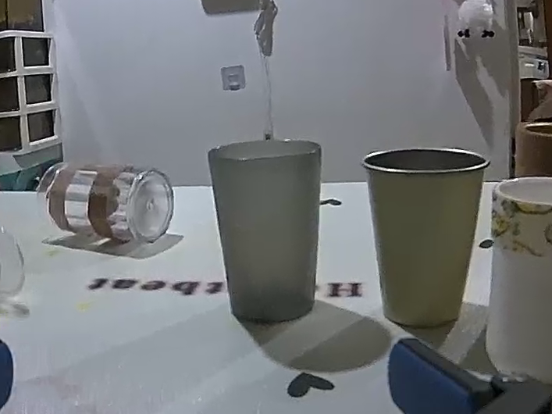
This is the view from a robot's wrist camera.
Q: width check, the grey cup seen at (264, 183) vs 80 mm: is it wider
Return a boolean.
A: false
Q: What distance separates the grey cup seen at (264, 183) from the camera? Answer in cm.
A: 36.0 cm
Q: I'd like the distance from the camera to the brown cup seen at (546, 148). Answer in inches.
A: 12.8 in
